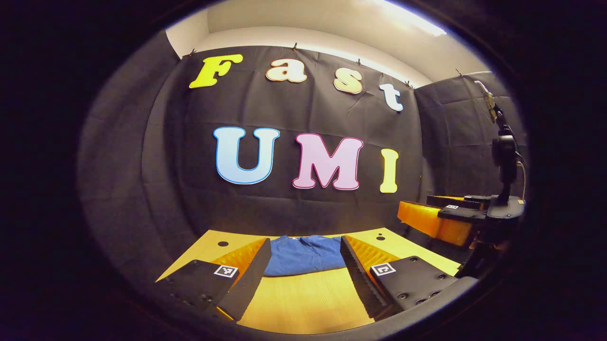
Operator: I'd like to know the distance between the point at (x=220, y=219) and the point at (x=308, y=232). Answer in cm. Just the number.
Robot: 49.1
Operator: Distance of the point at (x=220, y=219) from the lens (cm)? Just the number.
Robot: 69.8
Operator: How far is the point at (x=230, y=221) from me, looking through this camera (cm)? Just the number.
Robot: 70.7
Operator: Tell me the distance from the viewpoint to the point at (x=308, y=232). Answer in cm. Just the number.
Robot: 78.5
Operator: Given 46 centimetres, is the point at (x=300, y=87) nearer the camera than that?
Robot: No.
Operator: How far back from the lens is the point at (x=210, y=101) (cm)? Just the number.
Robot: 61.3
